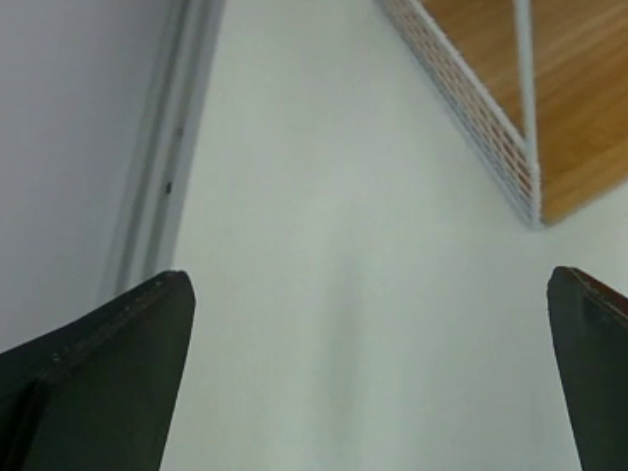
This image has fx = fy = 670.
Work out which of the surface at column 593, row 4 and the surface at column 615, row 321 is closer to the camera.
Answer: surface at column 615, row 321
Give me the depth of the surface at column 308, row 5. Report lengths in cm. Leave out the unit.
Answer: 46.9
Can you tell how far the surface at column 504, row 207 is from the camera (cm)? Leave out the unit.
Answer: 36.9
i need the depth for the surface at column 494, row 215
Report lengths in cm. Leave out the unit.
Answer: 36.9
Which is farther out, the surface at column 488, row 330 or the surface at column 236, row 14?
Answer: surface at column 236, row 14
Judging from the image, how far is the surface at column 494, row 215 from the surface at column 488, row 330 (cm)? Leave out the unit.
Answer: 6.5
